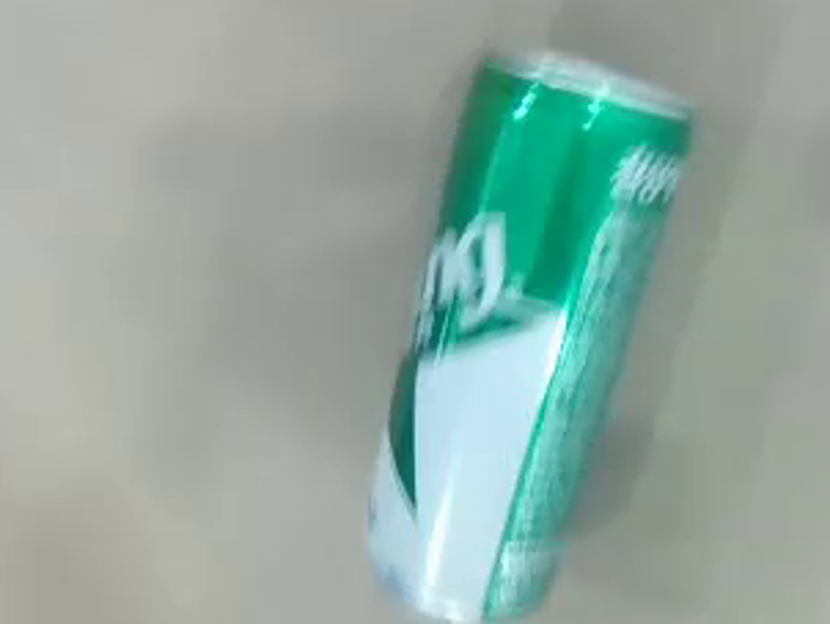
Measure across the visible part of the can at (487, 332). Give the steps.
Actual size ≈ 4.8 cm
Edges: (414, 309), (616, 373)
Size in pixels = √((616 - 414)² + (373 - 309)²) = 212 px
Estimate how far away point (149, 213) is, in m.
0.277
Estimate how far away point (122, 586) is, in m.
0.319
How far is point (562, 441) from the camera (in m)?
0.226
